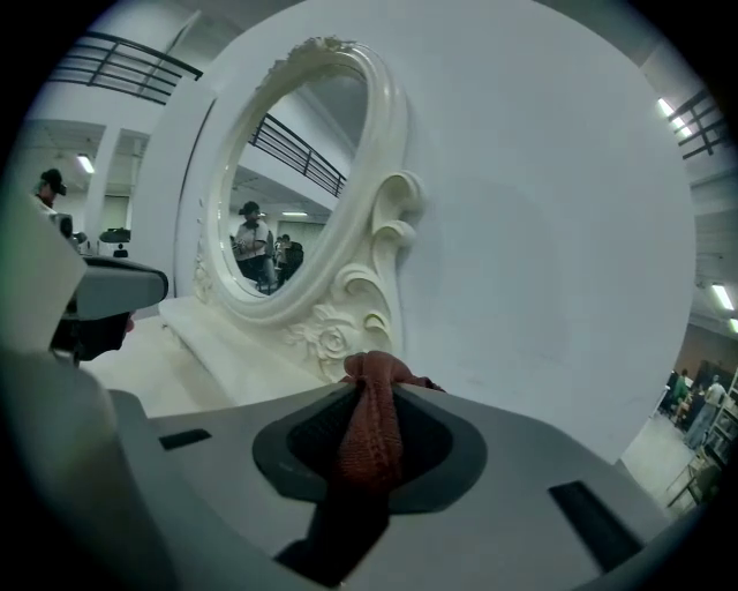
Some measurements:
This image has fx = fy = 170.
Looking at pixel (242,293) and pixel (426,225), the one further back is pixel (242,293).
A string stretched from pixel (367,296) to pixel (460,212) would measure 151 mm.
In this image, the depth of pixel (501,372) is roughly 190 mm.
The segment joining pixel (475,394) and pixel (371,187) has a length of 296 mm.
